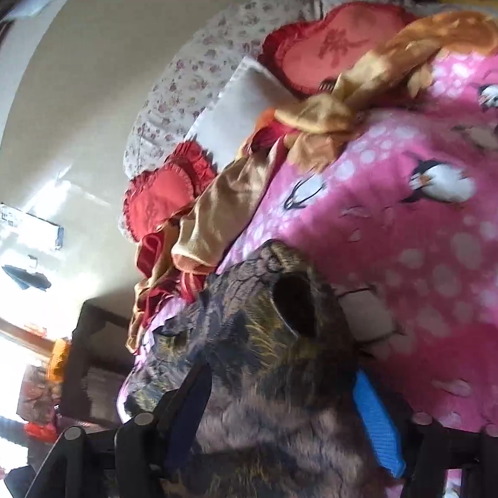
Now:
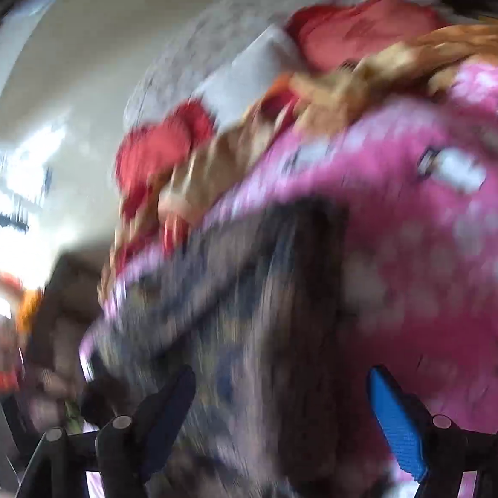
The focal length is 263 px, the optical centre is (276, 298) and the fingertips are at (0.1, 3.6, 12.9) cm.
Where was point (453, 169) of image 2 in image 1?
[442, 181]
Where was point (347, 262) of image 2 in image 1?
[353, 294]
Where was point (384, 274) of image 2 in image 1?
[392, 300]
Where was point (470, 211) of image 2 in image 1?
[465, 222]
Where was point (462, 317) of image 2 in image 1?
[471, 331]
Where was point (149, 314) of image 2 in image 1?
[178, 359]
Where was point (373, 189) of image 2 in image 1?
[370, 216]
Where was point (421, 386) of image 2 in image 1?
[437, 404]
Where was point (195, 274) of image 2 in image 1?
[216, 319]
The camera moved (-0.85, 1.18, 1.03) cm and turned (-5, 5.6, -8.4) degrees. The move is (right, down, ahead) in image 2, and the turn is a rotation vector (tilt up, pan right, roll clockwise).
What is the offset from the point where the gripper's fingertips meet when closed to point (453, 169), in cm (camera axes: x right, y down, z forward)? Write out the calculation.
Match in image 1: (442, 181)
Lens distortion: too large to triangulate
Depth by eye ≈ 12.6 cm
Right of the camera ≈ 11.4 cm
Down from the camera ≈ -8.3 cm
Offset = (right, down, depth) - fingertips = (11.4, -8.3, 12.6) - (0.1, 3.6, 12.9) = (11.3, -11.9, -0.3) cm
Is that point where the fingertips would close? no
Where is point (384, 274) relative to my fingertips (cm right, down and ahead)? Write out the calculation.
Match in image 1: (392, 300)
Lens distortion: small
With the camera's turn undone = (392, 300) rotated by (5, -5.6, 8.4) degrees = (363, 292)
Shift in x = 363 - 384 = -21 px
Pixels from centre = 363 - 276 = 87 px
Depth = (focal length × move right - pixels from centre × move ahead) / shift = (263 × (-0.85) - 87 × 1.03) / (-21) = (-223.55 - 89.61) / (-21) = -313.16 / (-21) = 14.9 cm
Right of the camera ≈ 6.6 cm
Down from the camera ≈ -1.4 cm
Offset = (right, down, depth) - fingertips = (6.6, -1.4, 14.9) - (0.1, 3.6, 12.9) = (6.5, -5.0, 2.0) cm
Is that point where the fingertips would close? no
